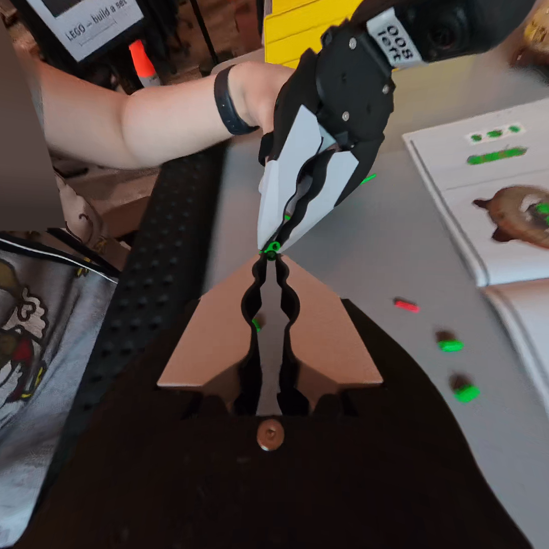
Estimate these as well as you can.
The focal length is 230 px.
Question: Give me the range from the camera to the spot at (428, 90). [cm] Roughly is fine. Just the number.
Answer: 29

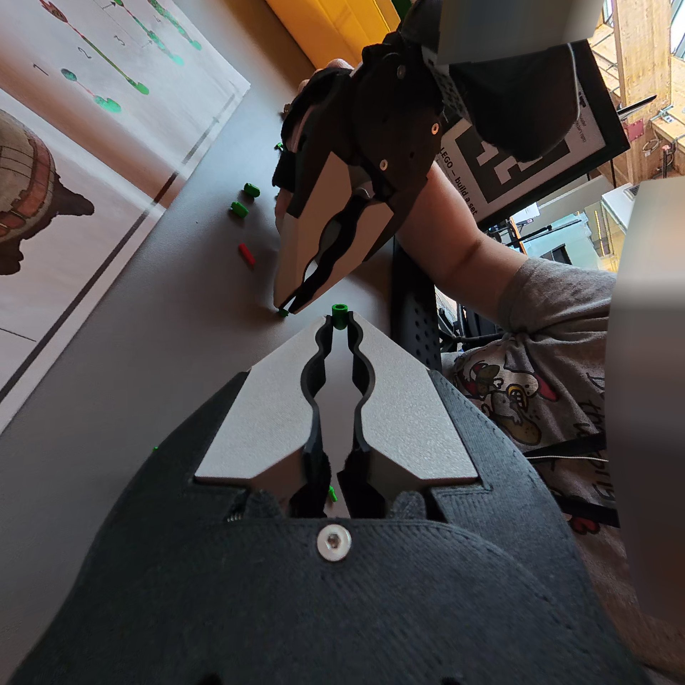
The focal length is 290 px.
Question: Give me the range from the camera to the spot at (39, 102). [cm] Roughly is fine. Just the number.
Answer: 13

